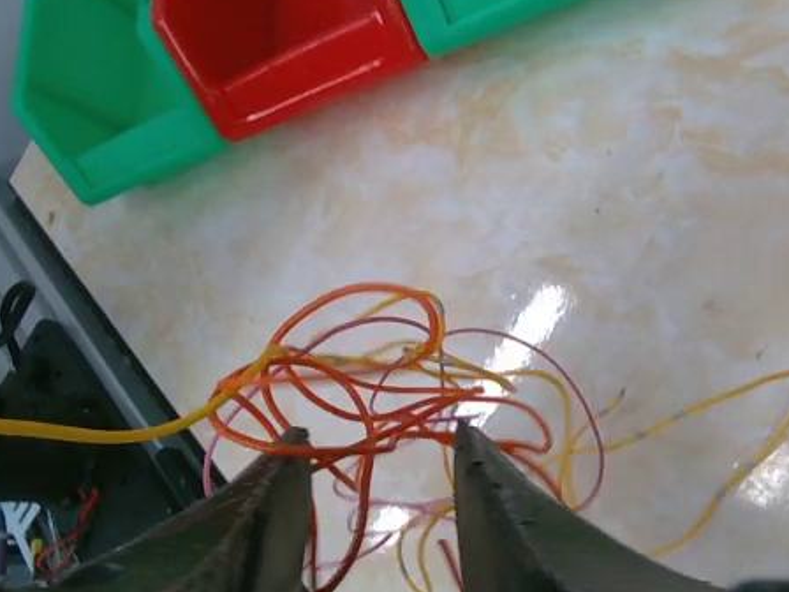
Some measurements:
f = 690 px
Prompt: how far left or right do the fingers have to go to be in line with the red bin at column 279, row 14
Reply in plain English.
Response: Roughly 2.6 inches left for the red bin at column 279, row 14.

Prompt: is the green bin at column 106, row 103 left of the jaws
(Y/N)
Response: Y

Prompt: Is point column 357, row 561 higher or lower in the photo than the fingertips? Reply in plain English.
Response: In the photo, point column 357, row 561 appears lower than the fingertips.

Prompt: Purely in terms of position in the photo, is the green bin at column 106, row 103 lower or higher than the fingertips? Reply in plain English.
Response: In the photo, the green bin at column 106, row 103 appears higher than the fingertips.

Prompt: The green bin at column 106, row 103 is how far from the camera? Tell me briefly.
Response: 16.9 inches or so.

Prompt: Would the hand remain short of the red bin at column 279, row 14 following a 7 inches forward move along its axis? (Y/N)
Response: Y

